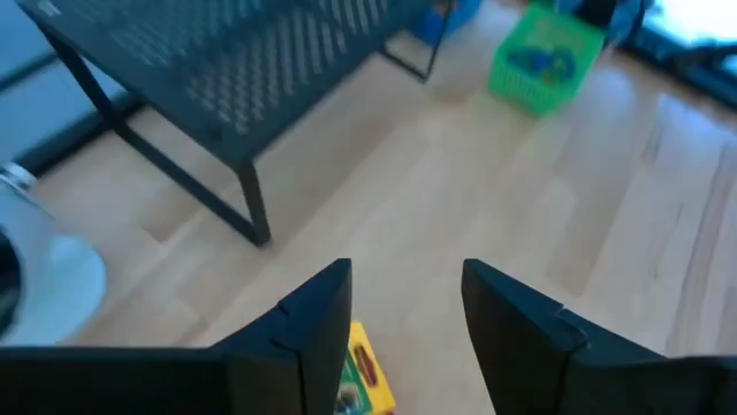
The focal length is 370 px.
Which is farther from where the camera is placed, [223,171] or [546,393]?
[223,171]

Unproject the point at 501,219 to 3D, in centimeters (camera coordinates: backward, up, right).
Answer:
(-42.9, -1.0, 14.9)

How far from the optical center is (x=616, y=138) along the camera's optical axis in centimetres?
51.2

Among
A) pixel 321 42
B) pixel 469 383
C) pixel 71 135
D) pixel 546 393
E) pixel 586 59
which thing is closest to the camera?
pixel 546 393

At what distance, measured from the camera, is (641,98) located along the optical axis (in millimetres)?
558

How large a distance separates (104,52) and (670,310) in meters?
0.585

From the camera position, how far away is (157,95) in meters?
0.256

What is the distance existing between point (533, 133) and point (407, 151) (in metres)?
0.181

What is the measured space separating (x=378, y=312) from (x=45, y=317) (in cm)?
28.8

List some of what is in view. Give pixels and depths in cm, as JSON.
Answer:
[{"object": "box", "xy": [362, 378], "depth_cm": 28.2}]

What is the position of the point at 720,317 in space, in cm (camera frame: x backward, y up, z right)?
(-41.1, -11.8, 38.7)

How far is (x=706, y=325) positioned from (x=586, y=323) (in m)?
0.480

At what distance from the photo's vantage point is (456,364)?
0.351 metres

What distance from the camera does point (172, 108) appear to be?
253 mm

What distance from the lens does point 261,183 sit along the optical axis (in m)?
0.408

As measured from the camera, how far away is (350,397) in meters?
0.281

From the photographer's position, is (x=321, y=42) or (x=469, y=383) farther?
(x=469, y=383)

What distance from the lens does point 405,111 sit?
0.482 meters
